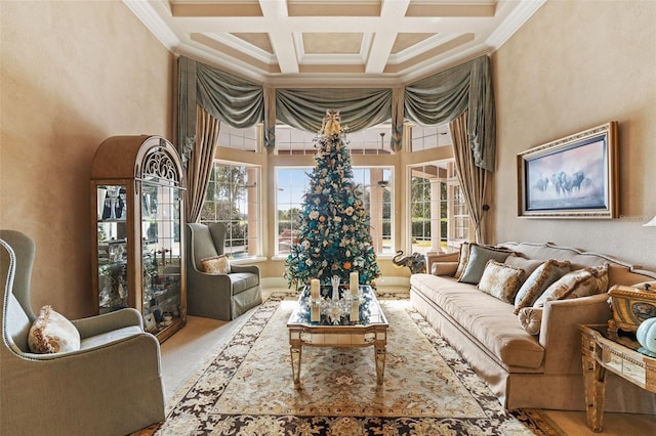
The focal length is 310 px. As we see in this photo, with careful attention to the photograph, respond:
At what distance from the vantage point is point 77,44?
267cm

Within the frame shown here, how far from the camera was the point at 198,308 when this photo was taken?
3986 millimetres

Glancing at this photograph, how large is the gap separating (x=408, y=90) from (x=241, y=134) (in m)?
2.93

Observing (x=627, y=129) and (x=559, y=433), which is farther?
(x=627, y=129)

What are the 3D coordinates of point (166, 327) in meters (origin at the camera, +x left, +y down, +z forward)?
(1.74, 1.18, 3.32)

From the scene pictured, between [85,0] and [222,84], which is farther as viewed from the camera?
[222,84]

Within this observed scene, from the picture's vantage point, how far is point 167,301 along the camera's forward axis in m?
3.40

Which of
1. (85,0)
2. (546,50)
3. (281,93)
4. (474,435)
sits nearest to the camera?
(474,435)

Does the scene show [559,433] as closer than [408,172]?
Yes

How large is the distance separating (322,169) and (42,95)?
9.34 feet

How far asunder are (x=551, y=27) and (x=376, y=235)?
3714 millimetres

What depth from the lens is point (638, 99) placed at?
2.33 meters

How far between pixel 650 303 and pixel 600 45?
7.16ft

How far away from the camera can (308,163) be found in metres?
5.59

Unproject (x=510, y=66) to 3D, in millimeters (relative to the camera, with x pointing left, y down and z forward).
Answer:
(-2309, -1921, 3877)

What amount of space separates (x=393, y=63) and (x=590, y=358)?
4604 millimetres

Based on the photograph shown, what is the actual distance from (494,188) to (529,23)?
200 centimetres

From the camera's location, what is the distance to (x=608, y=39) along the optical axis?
254 cm

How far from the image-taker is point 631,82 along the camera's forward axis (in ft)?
7.77

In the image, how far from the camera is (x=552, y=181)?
10.4ft

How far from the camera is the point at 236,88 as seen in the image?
476 centimetres

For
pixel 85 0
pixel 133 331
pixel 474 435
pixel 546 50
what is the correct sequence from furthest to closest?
1. pixel 546 50
2. pixel 85 0
3. pixel 133 331
4. pixel 474 435

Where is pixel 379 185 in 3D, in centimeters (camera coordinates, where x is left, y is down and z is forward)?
(-95, -59, 564)
